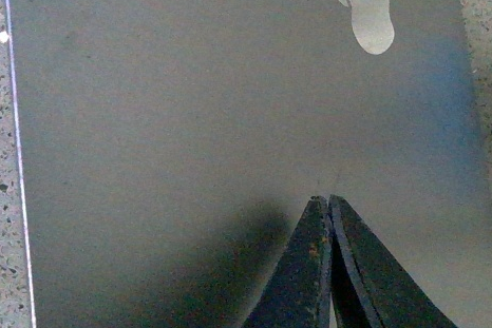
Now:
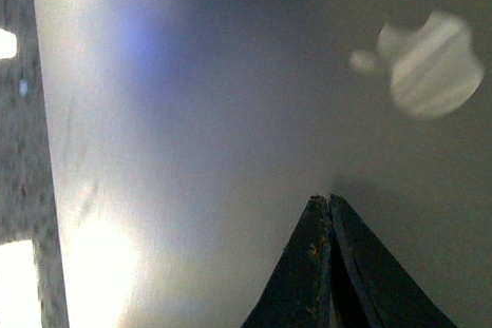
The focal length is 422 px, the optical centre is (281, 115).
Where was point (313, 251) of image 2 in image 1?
on the gripper
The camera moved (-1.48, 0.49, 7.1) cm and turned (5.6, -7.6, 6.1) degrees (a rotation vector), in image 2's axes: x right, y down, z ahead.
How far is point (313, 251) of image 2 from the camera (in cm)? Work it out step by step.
Match in image 1: it moves with the camera, so can't triangulate
Estimated depth ≈ 7.7 cm
